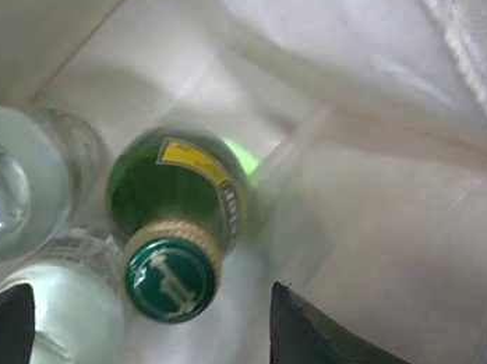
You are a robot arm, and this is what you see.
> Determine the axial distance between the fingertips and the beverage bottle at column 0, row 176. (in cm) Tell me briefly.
About 6.2 centimeters.
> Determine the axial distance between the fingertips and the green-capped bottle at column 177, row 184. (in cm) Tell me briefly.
About 6.4 centimeters.
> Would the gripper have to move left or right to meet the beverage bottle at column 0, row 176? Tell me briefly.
From what I can see, left.
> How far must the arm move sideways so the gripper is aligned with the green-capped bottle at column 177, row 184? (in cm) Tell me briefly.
That's 0.8 centimeters to the right.
